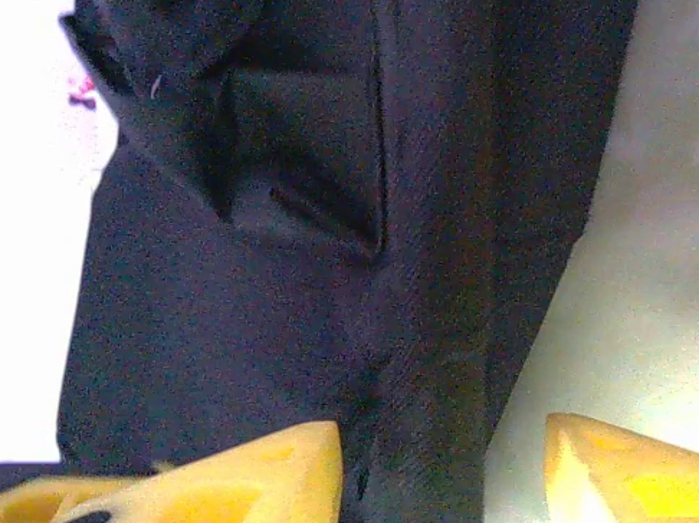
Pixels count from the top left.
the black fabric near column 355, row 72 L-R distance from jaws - left 1.8 centimetres
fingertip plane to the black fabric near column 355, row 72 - 5.3 centimetres
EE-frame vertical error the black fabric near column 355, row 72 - up 5.1 centimetres
